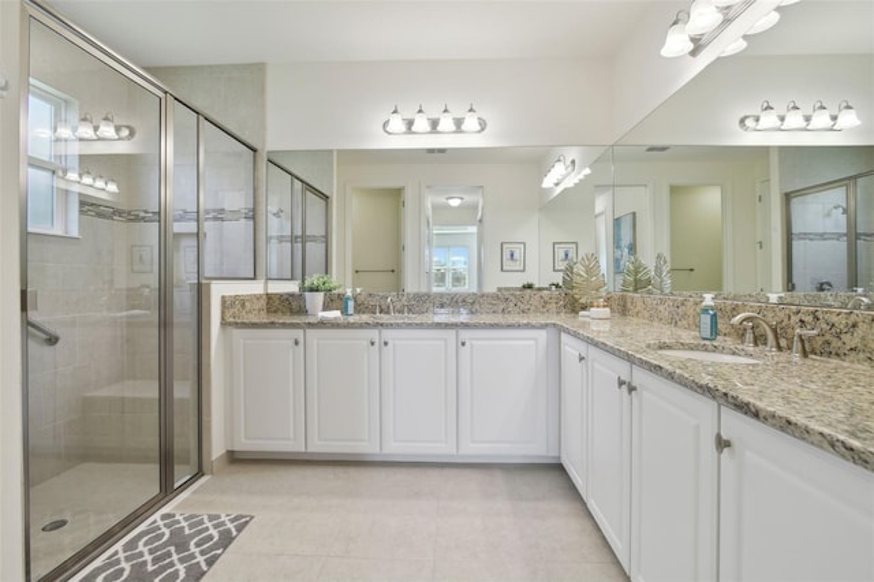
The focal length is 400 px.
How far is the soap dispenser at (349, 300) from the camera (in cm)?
266.0
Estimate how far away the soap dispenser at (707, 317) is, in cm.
158.0
